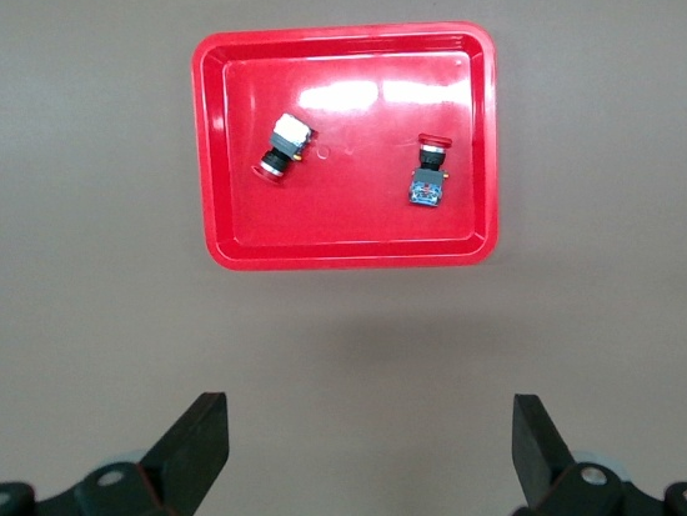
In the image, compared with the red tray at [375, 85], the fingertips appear lower.
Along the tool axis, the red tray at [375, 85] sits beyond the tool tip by 40.3 cm.
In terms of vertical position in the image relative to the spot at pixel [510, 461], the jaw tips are further up.
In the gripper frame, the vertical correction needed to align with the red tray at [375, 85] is 18.2 cm up.
